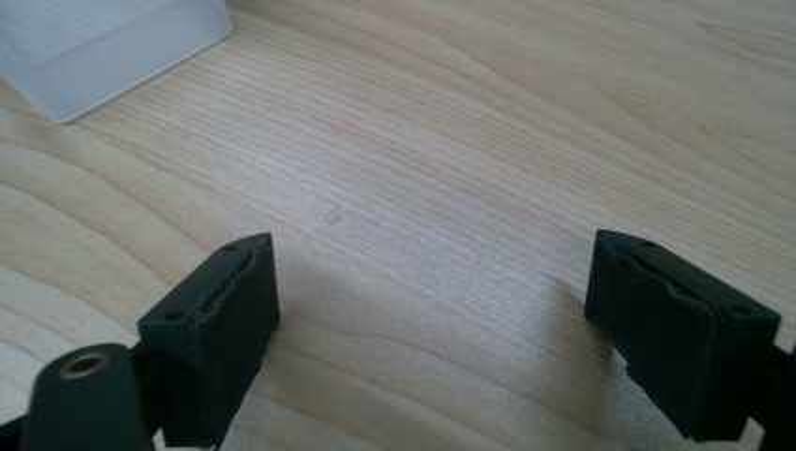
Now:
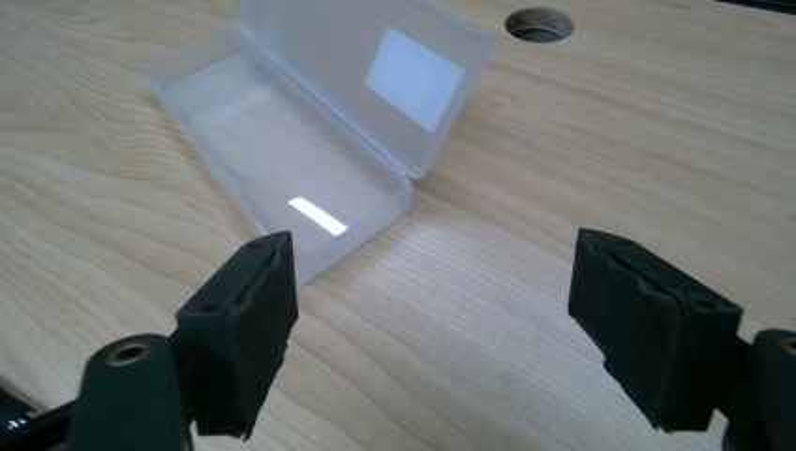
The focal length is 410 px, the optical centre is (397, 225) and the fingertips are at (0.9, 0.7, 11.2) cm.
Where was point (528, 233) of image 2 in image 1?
[384, 53]
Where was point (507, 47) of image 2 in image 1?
out of view
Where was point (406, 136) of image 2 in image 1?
out of view
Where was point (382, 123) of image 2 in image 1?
out of view
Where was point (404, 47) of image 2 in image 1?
out of view
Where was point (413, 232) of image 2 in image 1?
[230, 58]
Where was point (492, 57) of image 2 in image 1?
out of view
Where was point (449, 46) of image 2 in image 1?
out of view
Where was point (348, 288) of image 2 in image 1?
[127, 126]
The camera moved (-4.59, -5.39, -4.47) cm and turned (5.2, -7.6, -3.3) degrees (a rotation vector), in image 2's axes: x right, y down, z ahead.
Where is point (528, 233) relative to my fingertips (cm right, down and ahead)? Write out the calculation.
Same point in image 1: (384, 53)
Lens distortion: small
With the camera's turn undone = (384, 53) rotated by (-5.2, 7.6, 3.3) degrees = (447, 96)
Parallax in y = 96 − 233 = -137 px
Pixels from centre = 96 − 225 = -129 px
Depth = (focal length × move down − pixels from centre × move ahead) ÷ parallax = (410 × (-5.39) − (-129) × (-4.47)) ÷ (-137) = (-2209.9 − 576.63) ÷ (-137) = -2786.53 ÷ (-137) = 20.3 cm
Right of the camera = (x − centre x) × depth ÷ focal length = (528 − 397) × 20.3 ÷ 410 = 6.5 cm
Down from the camera = (y − centre y) × depth ÷ focal length = (233 − 225) × 20.3 ÷ 410 = 0.4 cm
From the fingertips = (right, down, depth) − fingertips = (6.5, 0.4, 20.3) − (0.9, 0.7, 11.2) = (5.6, -0.3, 9.1) cm
Is that point where the fingertips would close? no
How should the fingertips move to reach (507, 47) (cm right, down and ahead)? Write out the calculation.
Same point in image 1: out of view, so can't triangulate
Depth ≈ 29.2 cm
Right of the camera = (x − centre x) × depth ÷ focal length = (507 − 397) × 29.2 ÷ 410 = 7.8 cm
Down from the camera = (y − centre y) × depth ÷ focal length = (47 − 225) × 29.2 ÷ 410 = -12.7 cm
From the fingertips = (right, down, depth) − fingertips = (7.8, -12.7, 29.2) − (0.9, 0.7, 11.2) = (6.9, -13.4, 18.0) cm
Is that point where the fingertips would close? no
